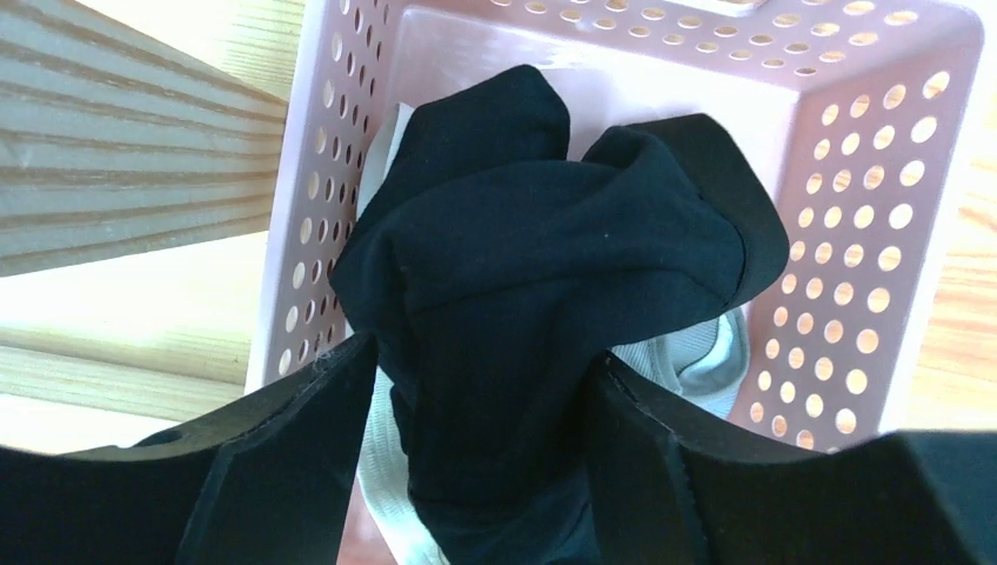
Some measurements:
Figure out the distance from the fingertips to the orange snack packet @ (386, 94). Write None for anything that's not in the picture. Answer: None
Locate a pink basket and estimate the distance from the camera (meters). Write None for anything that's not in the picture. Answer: (872, 177), 0.188 m
